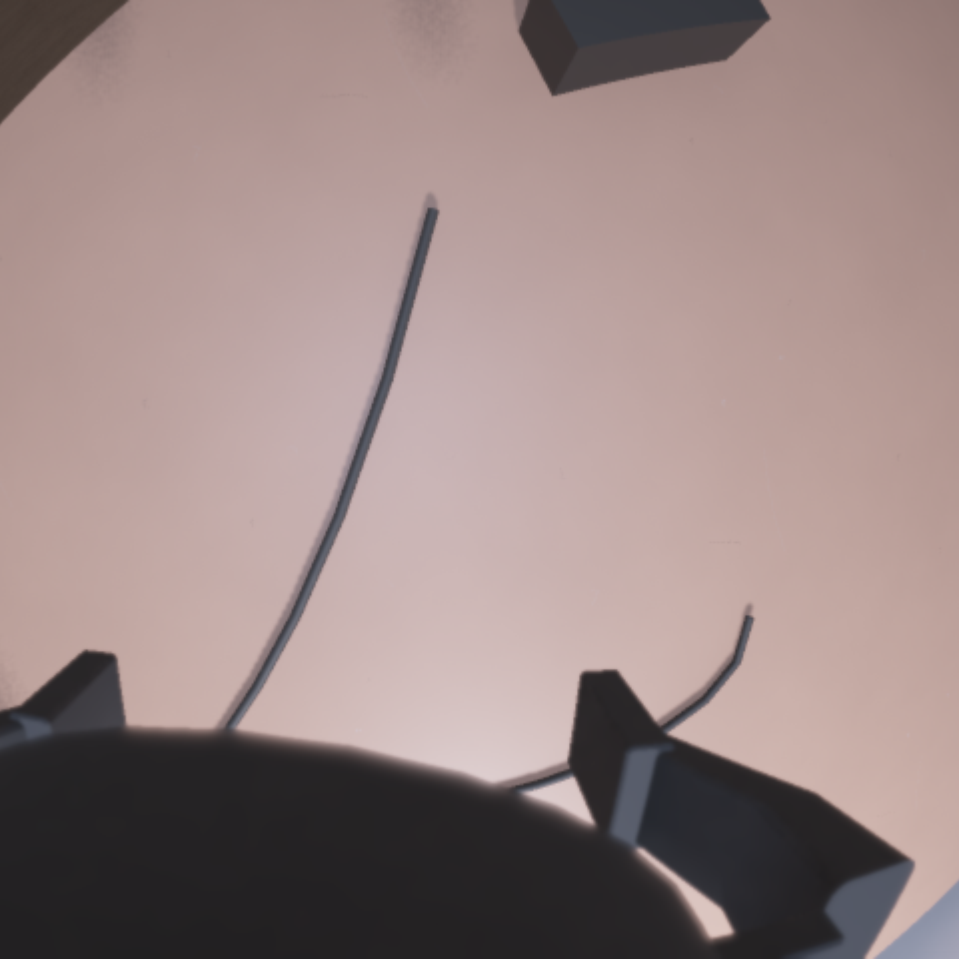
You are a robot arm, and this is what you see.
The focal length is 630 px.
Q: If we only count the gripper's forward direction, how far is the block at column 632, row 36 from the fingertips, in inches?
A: 2.9 inches or so.
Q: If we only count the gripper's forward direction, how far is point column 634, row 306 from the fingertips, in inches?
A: 4.4 inches or so.
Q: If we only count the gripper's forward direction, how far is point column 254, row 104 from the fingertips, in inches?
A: 4.4 inches or so.
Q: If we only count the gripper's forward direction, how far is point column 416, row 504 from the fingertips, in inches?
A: 4.4 inches or so.
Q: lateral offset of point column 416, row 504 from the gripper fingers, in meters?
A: For point column 416, row 504: 0.016 meters right.
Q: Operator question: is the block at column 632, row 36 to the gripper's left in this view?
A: No.
